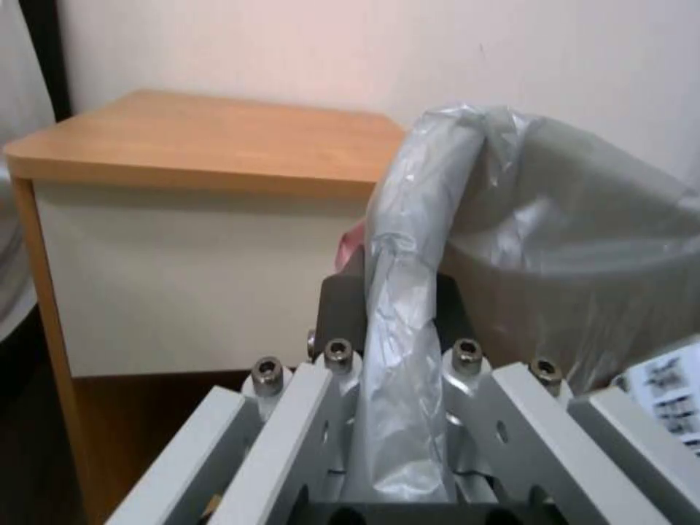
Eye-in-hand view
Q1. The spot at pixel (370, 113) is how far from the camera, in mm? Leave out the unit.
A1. 628

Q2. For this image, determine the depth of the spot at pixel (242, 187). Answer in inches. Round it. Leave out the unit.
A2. 11

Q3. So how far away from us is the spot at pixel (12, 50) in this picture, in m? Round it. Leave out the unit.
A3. 0.40

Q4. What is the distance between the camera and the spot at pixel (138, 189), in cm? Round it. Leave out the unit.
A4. 27

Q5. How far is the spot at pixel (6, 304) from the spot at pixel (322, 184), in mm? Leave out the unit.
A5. 327

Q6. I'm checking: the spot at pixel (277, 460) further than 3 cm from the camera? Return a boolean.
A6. true

